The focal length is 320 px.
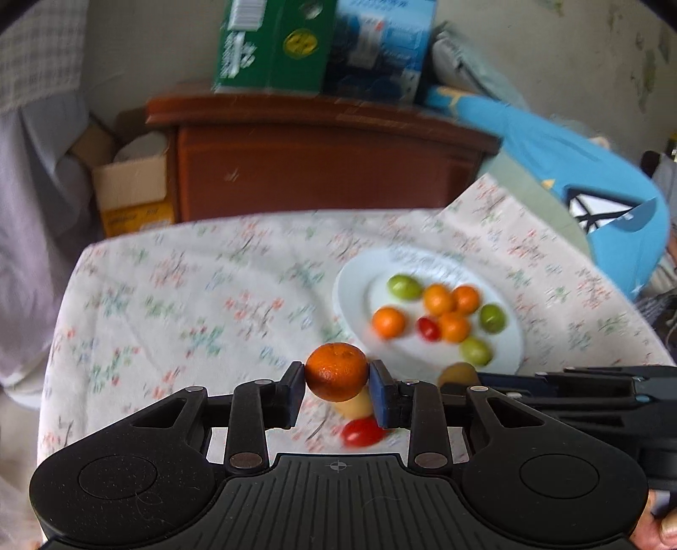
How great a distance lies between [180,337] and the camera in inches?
9.34

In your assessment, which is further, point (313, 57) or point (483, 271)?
point (483, 271)

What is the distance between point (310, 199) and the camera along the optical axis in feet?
1.28

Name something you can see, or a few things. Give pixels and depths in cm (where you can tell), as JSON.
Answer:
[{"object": "red tomato", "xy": [362, 432], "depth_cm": 19.0}, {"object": "mandarin", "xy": [337, 371], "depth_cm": 14.4}, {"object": "pale fruit", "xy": [356, 404]}, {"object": "desk", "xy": [178, 296], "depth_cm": 27.0}]

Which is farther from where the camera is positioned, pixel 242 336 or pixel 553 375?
pixel 242 336

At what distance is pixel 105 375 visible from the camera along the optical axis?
19.0cm

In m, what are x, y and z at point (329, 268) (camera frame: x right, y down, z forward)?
(-0.011, -0.025, 0.341)

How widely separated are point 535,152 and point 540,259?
15.6 centimetres

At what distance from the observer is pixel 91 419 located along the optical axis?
16.0 centimetres

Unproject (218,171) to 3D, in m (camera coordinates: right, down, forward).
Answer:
(-0.136, -0.136, 0.317)

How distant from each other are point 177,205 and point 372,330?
0.27m

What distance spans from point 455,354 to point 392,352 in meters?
0.07

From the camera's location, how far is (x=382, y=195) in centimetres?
42.6

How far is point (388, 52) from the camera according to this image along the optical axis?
17.88 inches

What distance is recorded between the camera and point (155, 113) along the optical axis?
0.775 ft

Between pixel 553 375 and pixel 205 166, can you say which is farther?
pixel 205 166

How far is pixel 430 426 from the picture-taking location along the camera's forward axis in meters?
0.08

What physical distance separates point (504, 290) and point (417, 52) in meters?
0.45
